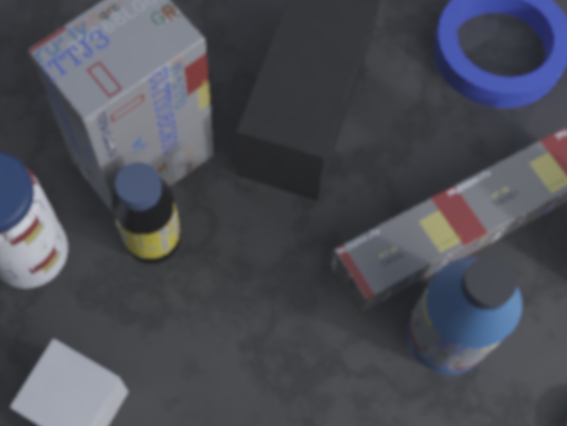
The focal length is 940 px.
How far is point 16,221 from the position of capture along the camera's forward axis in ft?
1.944

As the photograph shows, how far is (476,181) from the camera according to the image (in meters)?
0.708

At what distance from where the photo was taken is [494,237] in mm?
719

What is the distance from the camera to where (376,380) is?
0.691 metres

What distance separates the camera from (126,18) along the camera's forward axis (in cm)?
58.8

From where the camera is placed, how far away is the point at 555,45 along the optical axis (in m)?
0.769

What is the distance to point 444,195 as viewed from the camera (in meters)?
0.702

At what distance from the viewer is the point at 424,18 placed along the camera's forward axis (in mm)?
802

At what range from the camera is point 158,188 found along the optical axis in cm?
62.0
